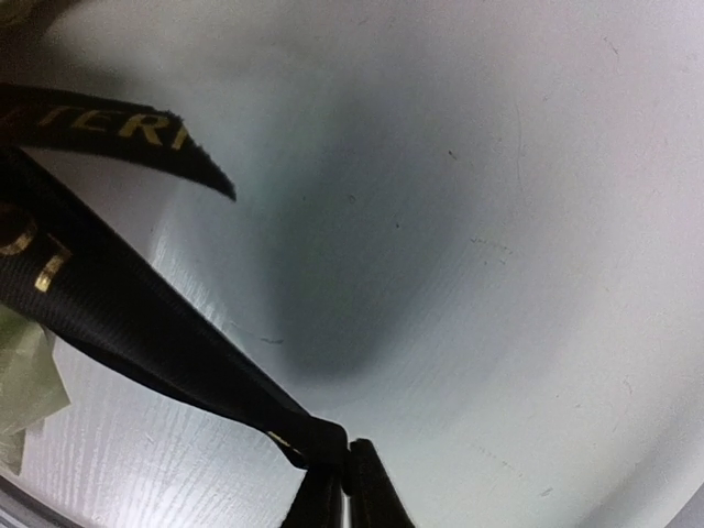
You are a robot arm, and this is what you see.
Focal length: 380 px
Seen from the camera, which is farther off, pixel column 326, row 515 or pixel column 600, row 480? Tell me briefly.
Pixel column 600, row 480 is further away.
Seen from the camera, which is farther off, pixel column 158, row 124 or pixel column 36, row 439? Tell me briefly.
Pixel column 36, row 439 is further away.
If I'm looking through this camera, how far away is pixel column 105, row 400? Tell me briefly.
Roughly 10.8cm from the viewpoint.
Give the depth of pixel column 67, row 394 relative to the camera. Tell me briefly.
The depth is 10.6cm.
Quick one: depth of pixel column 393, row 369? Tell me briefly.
Estimated at 11.4cm.
